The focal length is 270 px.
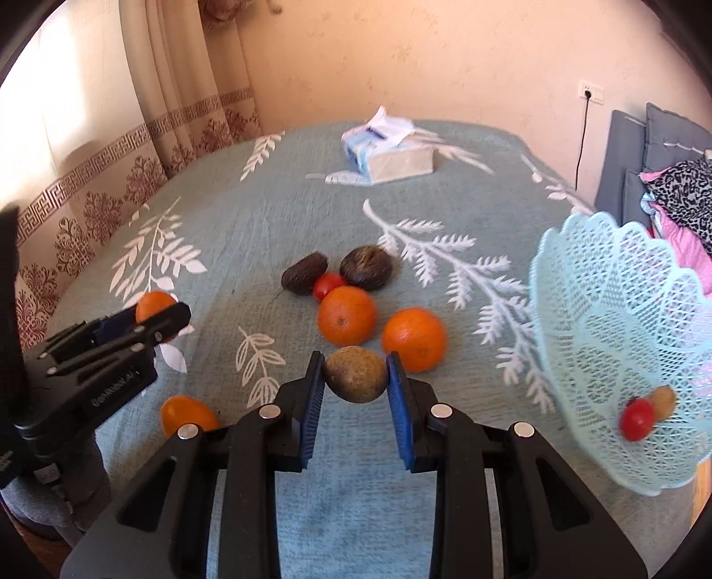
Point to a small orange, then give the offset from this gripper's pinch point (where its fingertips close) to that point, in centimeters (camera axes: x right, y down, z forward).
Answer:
(187,414), offset (-9.9, 3.6, 0.0)

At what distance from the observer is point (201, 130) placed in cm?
64.3

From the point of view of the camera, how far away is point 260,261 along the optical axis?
0.855ft

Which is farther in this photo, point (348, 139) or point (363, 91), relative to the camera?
point (363, 91)

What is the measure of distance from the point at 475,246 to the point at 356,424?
18.6 centimetres

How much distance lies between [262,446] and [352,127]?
0.536 meters

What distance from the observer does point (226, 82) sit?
0.759 meters

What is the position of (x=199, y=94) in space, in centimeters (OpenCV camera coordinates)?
(-45.8, -59.3, 56.2)

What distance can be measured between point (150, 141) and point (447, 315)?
71.5cm

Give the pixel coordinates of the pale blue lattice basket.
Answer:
[592, 312]

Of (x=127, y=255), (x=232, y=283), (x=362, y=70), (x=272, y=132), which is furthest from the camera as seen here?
(x=272, y=132)

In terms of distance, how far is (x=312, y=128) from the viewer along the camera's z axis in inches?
18.84

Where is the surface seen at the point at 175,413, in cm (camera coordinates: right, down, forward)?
(-10.8, 7.3, 12.9)

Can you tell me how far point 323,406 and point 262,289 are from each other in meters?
0.123

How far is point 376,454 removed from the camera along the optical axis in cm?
13.3

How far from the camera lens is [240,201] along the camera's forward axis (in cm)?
35.3

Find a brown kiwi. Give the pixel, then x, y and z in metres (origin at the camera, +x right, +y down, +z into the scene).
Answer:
[355,374], at (0.001, 0.034, 0.108)

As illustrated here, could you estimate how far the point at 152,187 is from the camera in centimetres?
50.0

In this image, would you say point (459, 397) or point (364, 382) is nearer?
point (364, 382)

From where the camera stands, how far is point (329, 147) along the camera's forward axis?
1.421ft

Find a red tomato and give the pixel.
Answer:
(328, 285)
